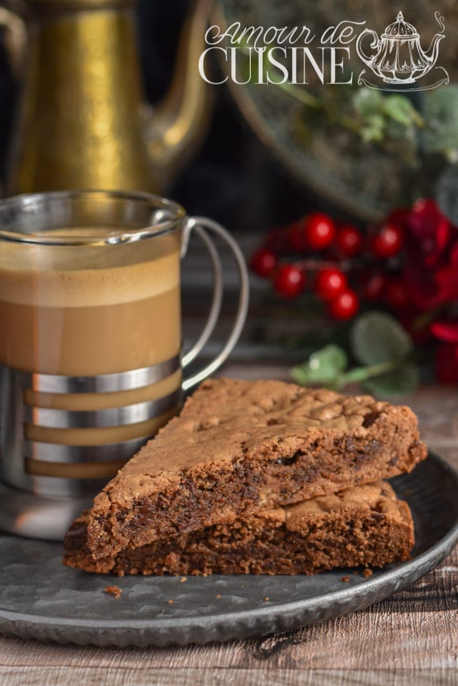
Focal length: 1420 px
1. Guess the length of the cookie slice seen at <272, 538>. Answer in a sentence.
That's around 12 cm.
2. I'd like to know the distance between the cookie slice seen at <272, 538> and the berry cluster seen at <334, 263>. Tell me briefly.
Around 21 cm.
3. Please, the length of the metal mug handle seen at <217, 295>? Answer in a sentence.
I'd put the metal mug handle seen at <217, 295> at 6 cm.
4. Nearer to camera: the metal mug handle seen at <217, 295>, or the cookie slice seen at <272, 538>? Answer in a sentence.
The cookie slice is nearer the lens.
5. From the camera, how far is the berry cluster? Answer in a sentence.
I'd estimate 67 cm.
